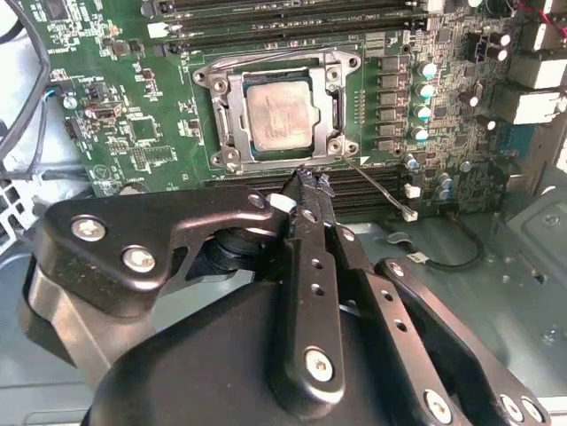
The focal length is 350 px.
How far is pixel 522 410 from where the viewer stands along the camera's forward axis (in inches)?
3.03

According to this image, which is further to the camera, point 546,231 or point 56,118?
point 56,118

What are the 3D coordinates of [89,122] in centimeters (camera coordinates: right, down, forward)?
(-12.9, -6.0, 23.3)

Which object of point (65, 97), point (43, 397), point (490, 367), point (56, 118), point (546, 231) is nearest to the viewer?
point (490, 367)

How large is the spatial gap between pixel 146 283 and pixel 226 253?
0.138 ft

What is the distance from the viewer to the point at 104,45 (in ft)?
0.678

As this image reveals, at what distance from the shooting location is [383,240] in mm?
265

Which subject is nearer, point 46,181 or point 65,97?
point 65,97

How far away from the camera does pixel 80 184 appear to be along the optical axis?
27.5 centimetres

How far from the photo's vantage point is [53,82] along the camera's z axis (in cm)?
21.8

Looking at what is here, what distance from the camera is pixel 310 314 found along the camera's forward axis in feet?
0.238

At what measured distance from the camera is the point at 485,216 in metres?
0.267

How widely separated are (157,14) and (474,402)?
21.7 cm

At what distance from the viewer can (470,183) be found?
0.258 meters

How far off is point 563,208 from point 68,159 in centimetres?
32.8

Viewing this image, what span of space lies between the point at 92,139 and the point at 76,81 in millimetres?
39

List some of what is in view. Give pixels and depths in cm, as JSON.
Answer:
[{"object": "lowered cpu cover", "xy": [336, 106], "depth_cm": 22.3}, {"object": "locking levers", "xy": [268, 58], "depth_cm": 21.0}]

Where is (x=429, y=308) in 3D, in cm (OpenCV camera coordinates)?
(4.3, 2.8, 10.2)
